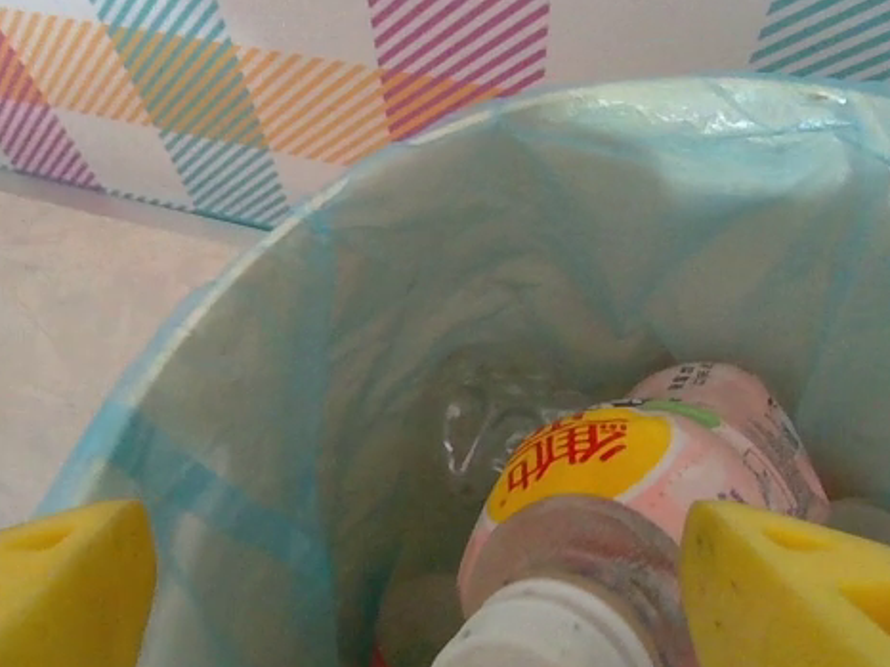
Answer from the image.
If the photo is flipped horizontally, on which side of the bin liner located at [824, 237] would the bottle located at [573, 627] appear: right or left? right
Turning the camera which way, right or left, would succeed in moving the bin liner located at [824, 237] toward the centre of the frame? right
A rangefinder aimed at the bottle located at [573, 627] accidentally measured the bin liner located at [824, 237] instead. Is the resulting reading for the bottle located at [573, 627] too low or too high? too high
